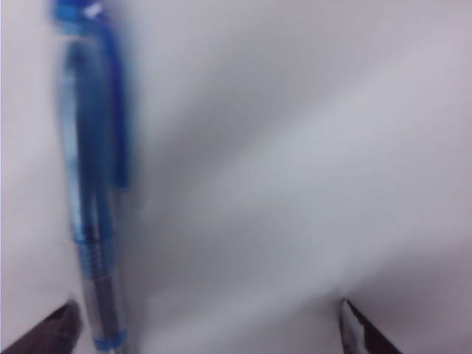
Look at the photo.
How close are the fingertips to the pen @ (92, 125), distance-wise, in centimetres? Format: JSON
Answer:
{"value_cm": 5.9}
